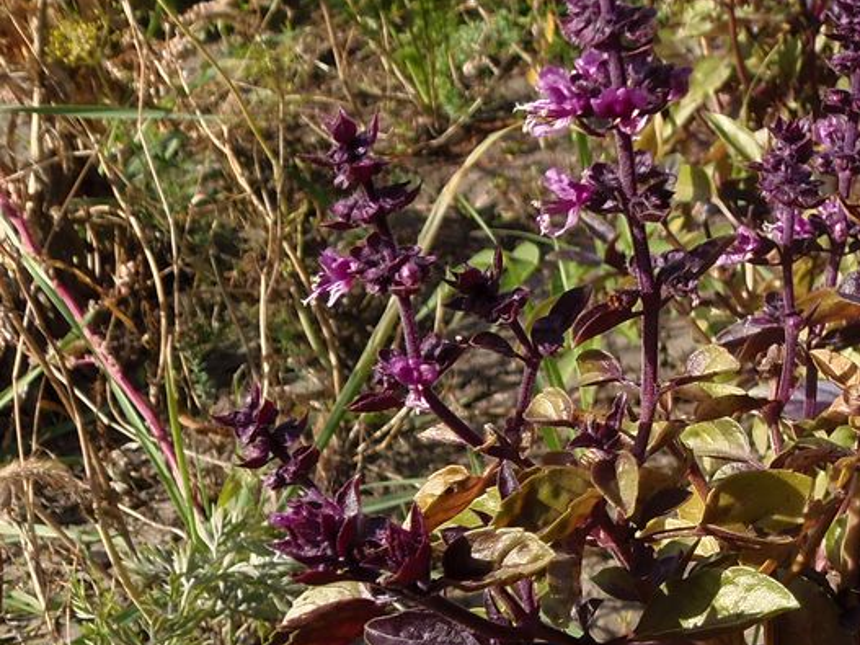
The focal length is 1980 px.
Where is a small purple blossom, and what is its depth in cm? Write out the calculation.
Location: (330, 536)
Edge pixels: (273, 513), (382, 557)
Size in the image = √((382 − 273)² + (557 − 513)²) = 118 px
Real size ≈ 2.7 cm
Depth = focal length × real size / size in the image = 1980 × 2.7 / 118 = 45.3 cm
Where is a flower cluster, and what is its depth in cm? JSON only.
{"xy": [601, 59], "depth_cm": 49.4}
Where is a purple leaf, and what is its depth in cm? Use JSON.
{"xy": [428, 639], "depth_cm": 47.3}
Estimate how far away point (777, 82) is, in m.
0.998
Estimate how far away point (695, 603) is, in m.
0.491
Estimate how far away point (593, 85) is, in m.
0.498
